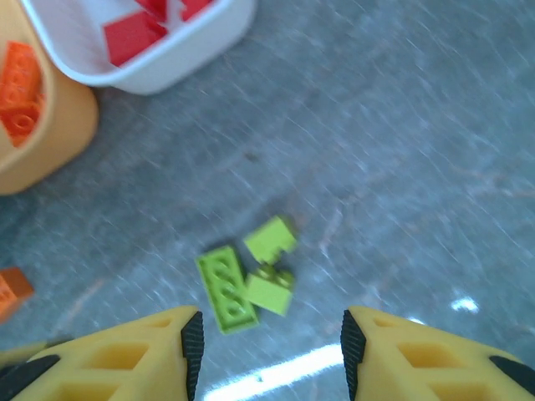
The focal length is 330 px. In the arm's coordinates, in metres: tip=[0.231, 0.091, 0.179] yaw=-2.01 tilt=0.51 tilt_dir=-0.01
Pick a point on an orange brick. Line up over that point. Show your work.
Orange brick: at (15, 288)
Where the gripper would land: (320, 244)
Error right in the picture ≈ -0.274 m
Error up in the picture ≈ -0.046 m
Picture right, in the arm's axes = (cos(yaw), sin(yaw)) = (cos(-2.01), sin(-2.01)) = (-0.425, -0.905)
Picture up, in the arm's axes = (-sin(yaw), cos(yaw)) = (0.905, -0.425)
Move = error right · picture right + error up · picture up = -0.274 · (-0.425, -0.905) + (-0.046) · (0.905, -0.425) = (0.075, 0.268) m
Target = tip + move = (0.231, 0.091) + (0.075, 0.268) = (0.306, 0.359) m
Length of the move = √(0.075² + 0.268²) = 0.278 m
Already lined up (within 0.02 m)? 0.278 ≥ 0.02, so no
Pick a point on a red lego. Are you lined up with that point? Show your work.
Red lego: at (130, 33)
Where the gripper would land: (320, 244)
Error right in the picture ≈ -0.143 m
Error up in the picture ≈ 0.165 m
Picture right, in the arm's axes = (cos(yaw), sin(yaw)) = (cos(-2.01), sin(-2.01)) = (-0.425, -0.905)
Picture up, in the arm's axes = (-sin(yaw), cos(yaw)) = (0.905, -0.425)
Move = error right · picture right + error up · picture up = -0.143 · (-0.425, -0.905) + 0.165 · (0.905, -0.425) = (0.210, 0.059) m
Target = tip + move = (0.231, 0.091) + (0.210, 0.059) = (0.441, 0.150) m
Length of the move = √(0.210² + 0.059²) = 0.218 m
Lined up (within 0.02 m)? 0.218 ≥ 0.02, so no
